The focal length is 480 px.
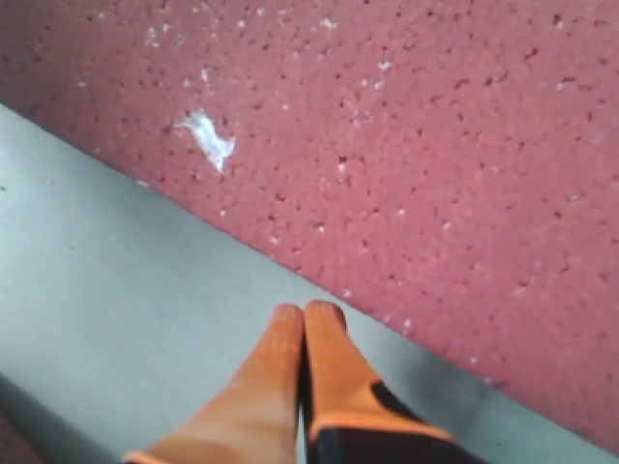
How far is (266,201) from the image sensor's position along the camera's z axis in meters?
0.11

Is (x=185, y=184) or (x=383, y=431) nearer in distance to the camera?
(x=383, y=431)

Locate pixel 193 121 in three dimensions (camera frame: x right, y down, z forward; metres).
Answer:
(-0.027, -0.021, 0.111)

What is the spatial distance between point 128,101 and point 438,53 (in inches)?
2.83

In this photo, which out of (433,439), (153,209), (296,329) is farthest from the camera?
(153,209)

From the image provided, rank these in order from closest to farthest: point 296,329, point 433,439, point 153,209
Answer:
point 433,439
point 296,329
point 153,209

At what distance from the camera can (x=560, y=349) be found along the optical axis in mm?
102

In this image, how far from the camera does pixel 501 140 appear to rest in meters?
0.10

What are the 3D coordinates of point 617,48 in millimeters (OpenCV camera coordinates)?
(65, -34, 101)

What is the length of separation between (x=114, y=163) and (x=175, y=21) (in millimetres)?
36

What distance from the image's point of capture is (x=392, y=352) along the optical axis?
115 millimetres

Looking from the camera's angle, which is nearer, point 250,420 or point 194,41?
point 250,420

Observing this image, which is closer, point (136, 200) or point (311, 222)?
point (311, 222)

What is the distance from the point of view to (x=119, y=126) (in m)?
0.11

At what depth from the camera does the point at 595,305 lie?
0.332 feet

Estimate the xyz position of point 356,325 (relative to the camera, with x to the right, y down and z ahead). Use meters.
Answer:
(0.012, 0.028, 0.118)

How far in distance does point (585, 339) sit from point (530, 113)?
49 mm

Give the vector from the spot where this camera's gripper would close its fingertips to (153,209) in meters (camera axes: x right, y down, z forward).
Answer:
(-0.041, -0.033, 0.008)

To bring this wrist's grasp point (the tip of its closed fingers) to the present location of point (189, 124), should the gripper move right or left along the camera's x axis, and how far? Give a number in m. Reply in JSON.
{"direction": "left", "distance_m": 0.027}

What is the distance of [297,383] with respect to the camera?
84 millimetres

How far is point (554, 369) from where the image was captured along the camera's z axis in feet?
0.34

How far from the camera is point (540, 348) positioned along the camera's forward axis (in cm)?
10.3

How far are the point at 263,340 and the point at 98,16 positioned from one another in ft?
0.28

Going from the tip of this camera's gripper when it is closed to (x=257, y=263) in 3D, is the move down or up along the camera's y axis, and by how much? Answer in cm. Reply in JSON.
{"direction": "up", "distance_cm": 1.9}

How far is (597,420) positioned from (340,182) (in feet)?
0.24

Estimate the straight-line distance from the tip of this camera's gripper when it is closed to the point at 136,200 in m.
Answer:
0.06
